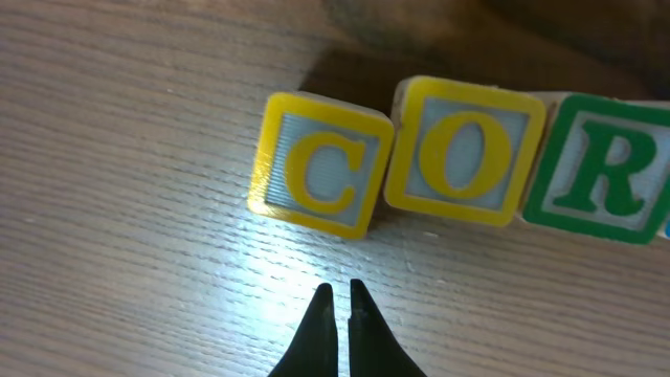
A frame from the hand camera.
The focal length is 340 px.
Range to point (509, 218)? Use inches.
3 in from the camera.
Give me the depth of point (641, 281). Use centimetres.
11 cm from the camera.
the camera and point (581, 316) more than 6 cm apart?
Yes
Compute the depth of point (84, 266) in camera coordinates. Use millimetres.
That's 128 mm.
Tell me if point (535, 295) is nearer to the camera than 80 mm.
No
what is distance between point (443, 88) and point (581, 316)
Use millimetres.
About 99 mm.
